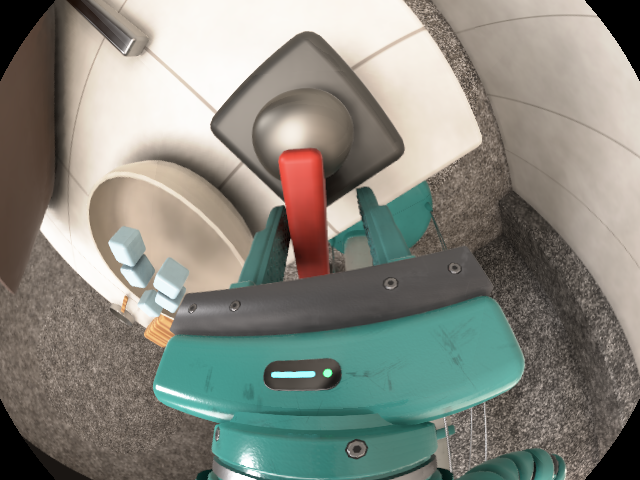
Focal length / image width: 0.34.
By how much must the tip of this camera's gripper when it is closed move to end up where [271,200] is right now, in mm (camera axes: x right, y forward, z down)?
(-59, 96, -24)

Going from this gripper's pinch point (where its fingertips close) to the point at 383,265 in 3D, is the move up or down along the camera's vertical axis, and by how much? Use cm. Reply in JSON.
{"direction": "down", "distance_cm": 3.0}

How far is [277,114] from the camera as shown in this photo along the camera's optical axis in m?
0.083

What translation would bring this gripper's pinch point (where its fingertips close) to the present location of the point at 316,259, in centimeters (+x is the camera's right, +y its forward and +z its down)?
(-0.4, -2.7, 3.4)

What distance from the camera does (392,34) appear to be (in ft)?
0.412

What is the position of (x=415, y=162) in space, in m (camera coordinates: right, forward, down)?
(0.105, 0.209, -0.085)

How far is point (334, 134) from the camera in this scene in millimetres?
89

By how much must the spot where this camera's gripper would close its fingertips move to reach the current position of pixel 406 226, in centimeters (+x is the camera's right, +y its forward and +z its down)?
(38.7, 76.3, -3.8)

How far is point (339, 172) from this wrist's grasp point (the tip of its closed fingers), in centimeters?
3.3

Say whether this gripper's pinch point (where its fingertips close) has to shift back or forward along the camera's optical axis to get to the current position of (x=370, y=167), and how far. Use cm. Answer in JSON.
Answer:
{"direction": "back", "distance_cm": 2.8}

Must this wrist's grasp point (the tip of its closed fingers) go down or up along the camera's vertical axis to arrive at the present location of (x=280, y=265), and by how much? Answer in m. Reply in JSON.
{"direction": "down", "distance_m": 0.037}

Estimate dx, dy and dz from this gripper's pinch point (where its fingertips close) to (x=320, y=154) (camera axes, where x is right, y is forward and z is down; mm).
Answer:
(-2, -61, -15)

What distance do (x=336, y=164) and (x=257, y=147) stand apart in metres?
0.040

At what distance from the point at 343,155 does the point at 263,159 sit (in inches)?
1.55

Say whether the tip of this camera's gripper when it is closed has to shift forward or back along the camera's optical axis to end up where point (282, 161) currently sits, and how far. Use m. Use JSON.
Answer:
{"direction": "back", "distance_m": 0.062}

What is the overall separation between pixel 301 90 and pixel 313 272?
10.1cm

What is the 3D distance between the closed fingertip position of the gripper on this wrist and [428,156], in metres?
0.146

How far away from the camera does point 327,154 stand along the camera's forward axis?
94 mm

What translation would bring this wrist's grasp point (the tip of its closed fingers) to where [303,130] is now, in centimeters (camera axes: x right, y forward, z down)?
(-0.9, -6.6, -2.5)

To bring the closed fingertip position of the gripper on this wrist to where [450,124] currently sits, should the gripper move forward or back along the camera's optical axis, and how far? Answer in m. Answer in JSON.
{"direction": "forward", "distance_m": 0.026}
